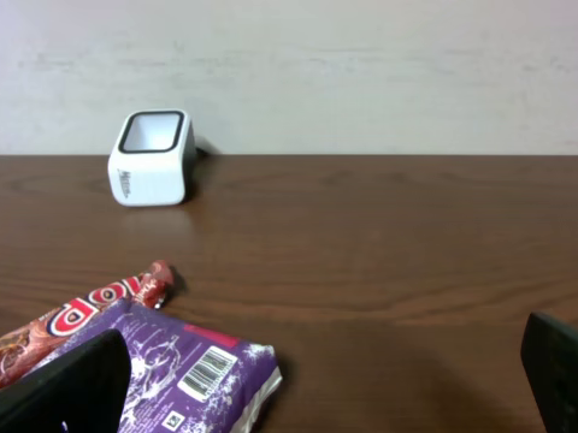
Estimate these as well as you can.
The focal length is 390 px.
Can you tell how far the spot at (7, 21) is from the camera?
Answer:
It's roughly 55.0 cm from the lens.
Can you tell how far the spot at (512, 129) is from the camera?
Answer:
It's roughly 55.5 cm from the lens.
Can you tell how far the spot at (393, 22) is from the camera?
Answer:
It's roughly 50.0 cm from the lens.
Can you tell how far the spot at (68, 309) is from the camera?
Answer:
It's roughly 31.1 cm from the lens.
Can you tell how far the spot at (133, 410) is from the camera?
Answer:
It's roughly 19.6 cm from the lens.
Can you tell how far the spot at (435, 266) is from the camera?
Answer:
It's roughly 36.5 cm from the lens.
